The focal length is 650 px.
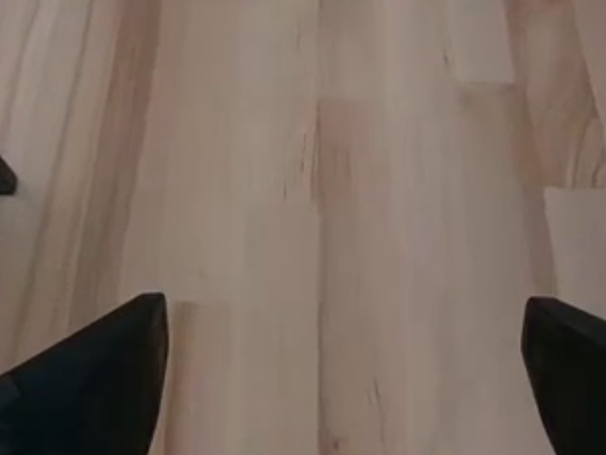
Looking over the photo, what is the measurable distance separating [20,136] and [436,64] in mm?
278

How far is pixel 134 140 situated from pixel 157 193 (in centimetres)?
4.3

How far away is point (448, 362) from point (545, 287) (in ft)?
0.25

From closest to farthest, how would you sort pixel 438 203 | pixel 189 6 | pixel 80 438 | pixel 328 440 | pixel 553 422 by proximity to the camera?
pixel 80 438
pixel 553 422
pixel 328 440
pixel 438 203
pixel 189 6

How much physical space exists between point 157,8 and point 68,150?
126mm

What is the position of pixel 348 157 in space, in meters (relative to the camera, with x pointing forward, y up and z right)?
(0.407, 0.044, 0.029)

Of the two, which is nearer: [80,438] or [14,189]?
[80,438]

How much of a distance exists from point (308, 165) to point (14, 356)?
0.20m

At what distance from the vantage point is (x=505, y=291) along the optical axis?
373 mm

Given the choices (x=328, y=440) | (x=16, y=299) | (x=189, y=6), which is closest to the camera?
(x=328, y=440)

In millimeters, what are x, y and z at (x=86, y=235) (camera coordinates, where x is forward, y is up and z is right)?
(380, -5, -128)

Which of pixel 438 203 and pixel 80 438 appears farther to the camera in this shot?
pixel 438 203

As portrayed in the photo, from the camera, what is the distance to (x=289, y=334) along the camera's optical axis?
359 millimetres

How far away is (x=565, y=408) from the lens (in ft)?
0.31

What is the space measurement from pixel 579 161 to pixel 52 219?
0.33 meters

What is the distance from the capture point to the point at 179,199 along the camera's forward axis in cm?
39.1

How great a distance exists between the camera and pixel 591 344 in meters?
0.09

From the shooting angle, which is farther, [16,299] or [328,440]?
[16,299]

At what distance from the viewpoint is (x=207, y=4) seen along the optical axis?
456mm

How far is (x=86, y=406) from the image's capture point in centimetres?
7.0

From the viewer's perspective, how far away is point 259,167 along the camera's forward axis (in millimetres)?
402

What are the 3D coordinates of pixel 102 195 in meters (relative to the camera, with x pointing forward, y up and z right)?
(0.391, 0.019, -0.122)

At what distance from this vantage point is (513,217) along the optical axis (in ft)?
1.29
